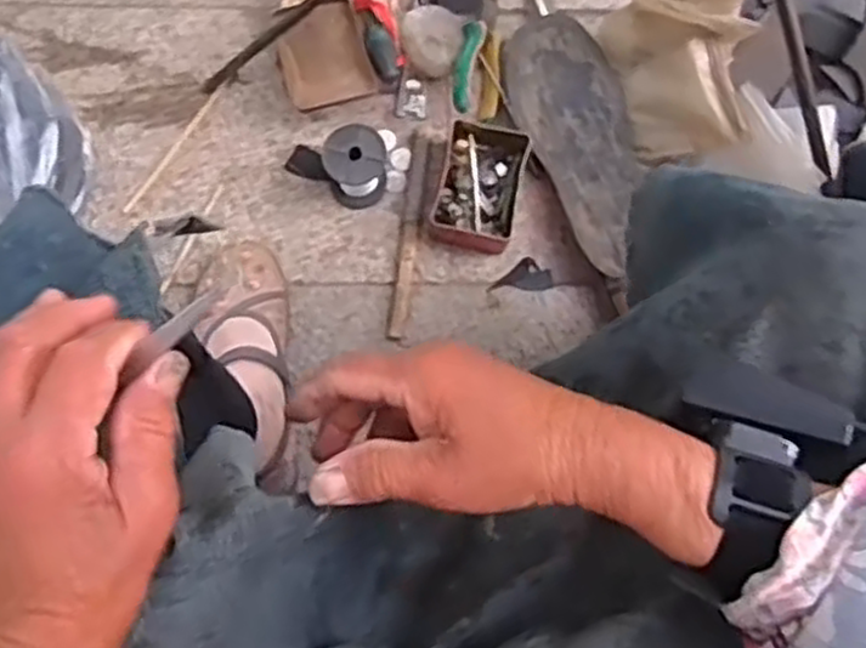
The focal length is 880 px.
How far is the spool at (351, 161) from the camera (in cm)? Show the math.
Opposite edges: (355, 123), (355, 209)
Actual size ≈ 8.4 cm
Size in the image = 209 - 123 = 86 px
Depth = focal length × actual size / size in the image = 880 × 8.4 / 86 = 86.0 cm
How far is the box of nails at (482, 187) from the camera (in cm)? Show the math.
Opposite edges: (495, 126), (461, 249)
Actual size ≈ 12.7 cm
Size in the image = √((495 - 461)² + (249 - 126)²) = 128 px
Depth = focal length × actual size / size in the image = 880 × 12.7 / 128 = 87.3 cm
